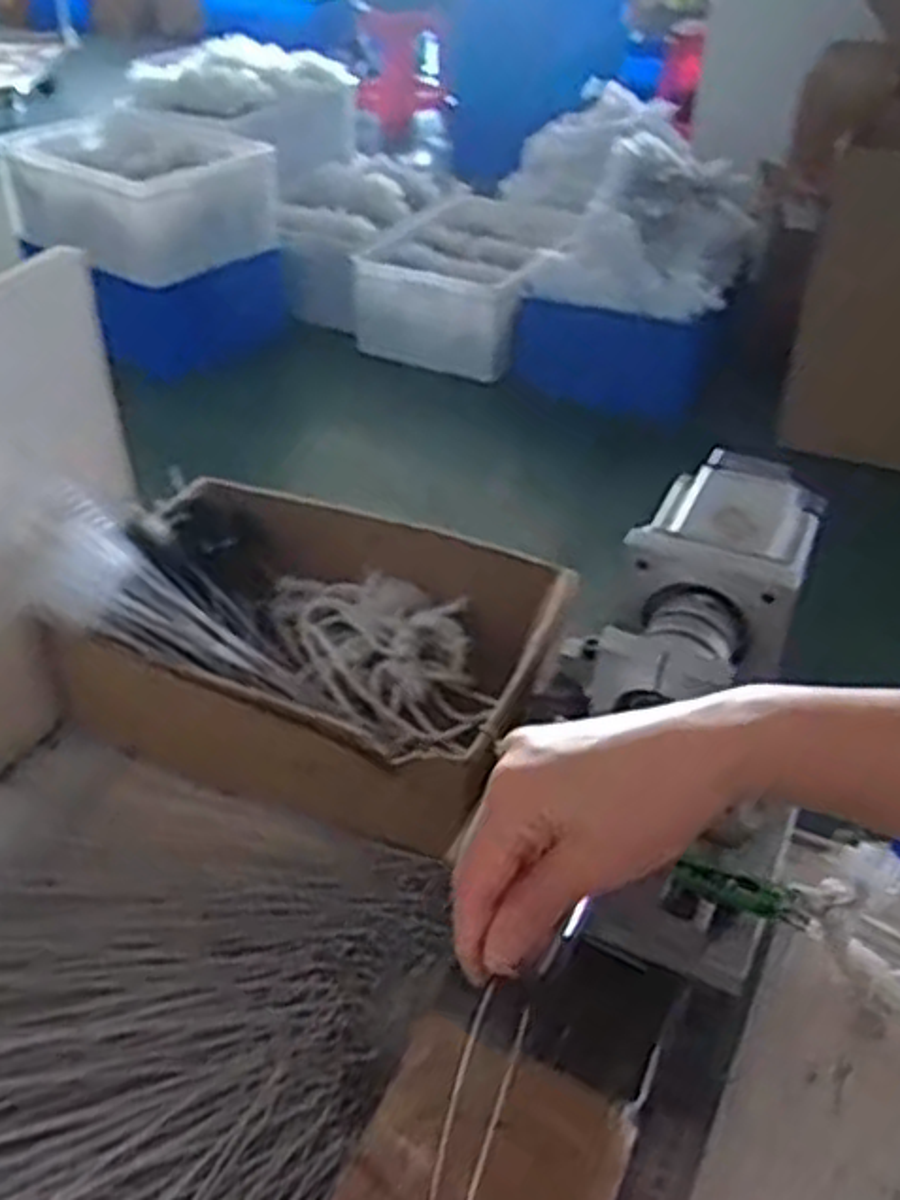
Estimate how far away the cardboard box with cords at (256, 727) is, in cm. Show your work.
Edges: (48, 639), (485, 779)
Physical span ≈ 29.2 cm
Span in the image = √((485 − 48)² + (779 − 639)²) = 459 px
Focal length ≈ 1100 px
Distance = focal length × physical span ÷ span in the image = 1100 × 29.2 ÷ 459 = 70.0 cm
